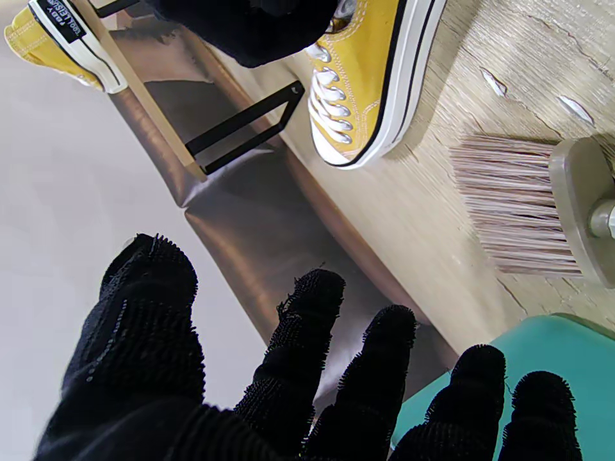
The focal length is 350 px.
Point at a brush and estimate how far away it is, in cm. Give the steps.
Location: (558, 226)
Opposite edges: (599, 282), (601, 149)
Span in the image = sqrt((601 - 599)^2 + (282 - 149)^2) = 133 px
True span: about 5.8 cm
Depth = focal length * true span / span in the image = 350 * 5.8 / 133 = 15.3 cm
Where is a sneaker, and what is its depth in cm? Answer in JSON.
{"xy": [369, 56], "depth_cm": 18.3}
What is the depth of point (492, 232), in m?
0.211
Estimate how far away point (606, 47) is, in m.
0.126
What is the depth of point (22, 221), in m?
0.568
